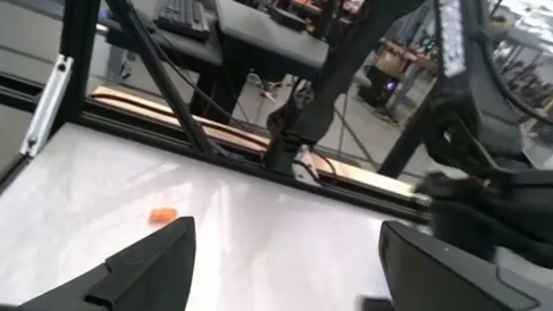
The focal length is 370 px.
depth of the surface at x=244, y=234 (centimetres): 50.9
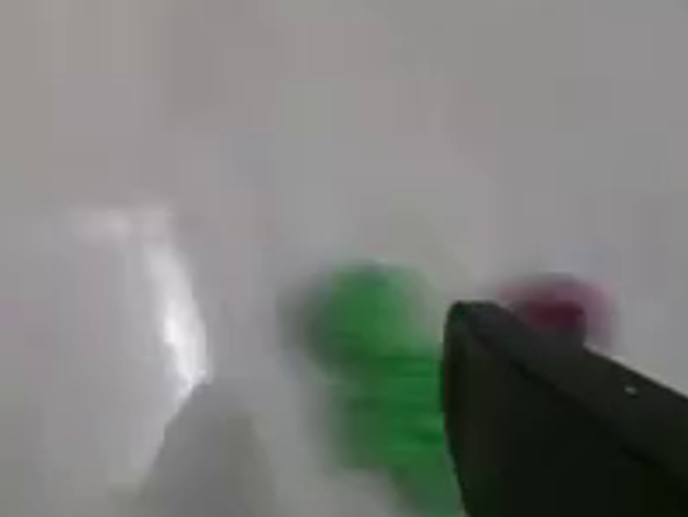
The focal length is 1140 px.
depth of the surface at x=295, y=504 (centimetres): 16.0
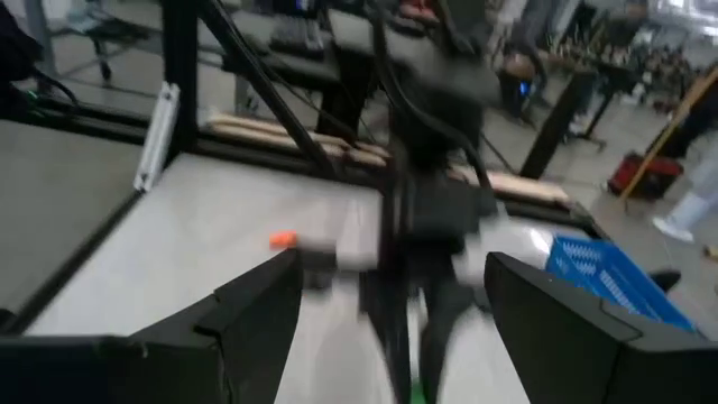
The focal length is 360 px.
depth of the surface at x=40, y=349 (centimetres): 3.6
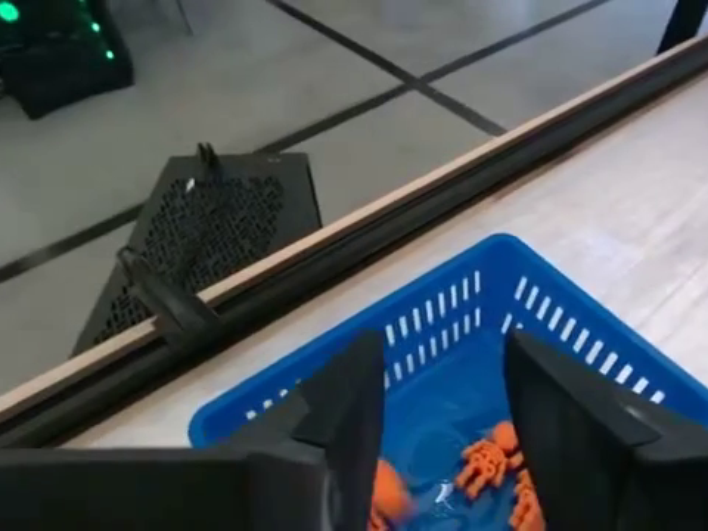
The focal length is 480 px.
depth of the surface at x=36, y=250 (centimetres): 143.2
